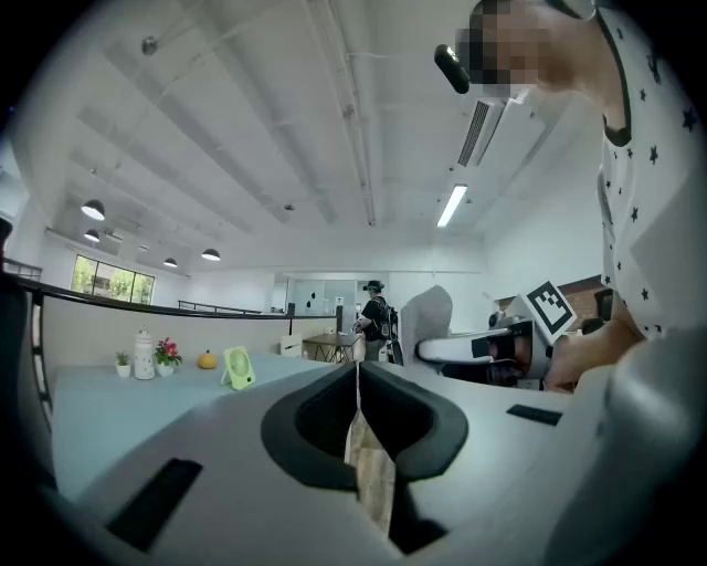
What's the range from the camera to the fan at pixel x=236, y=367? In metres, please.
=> about 0.53 metres
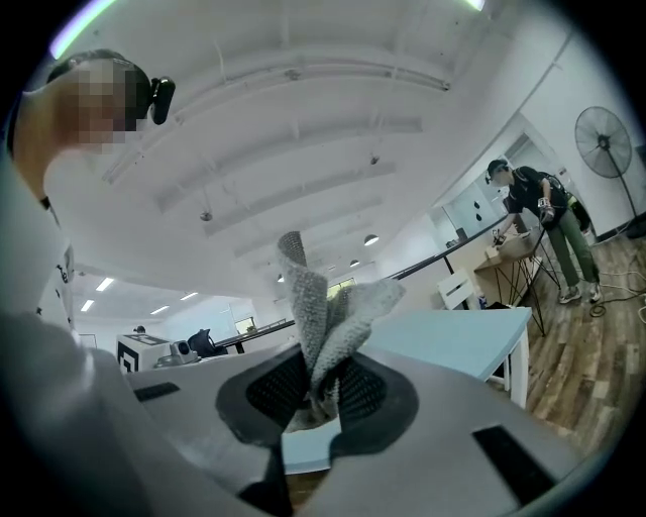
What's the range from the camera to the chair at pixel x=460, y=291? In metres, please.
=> about 0.93 metres
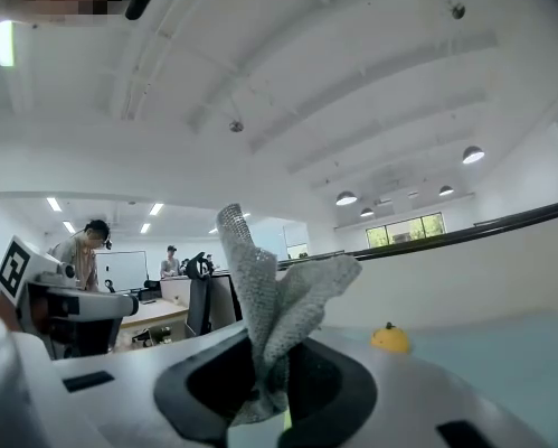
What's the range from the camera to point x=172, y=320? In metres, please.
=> about 1.00 metres
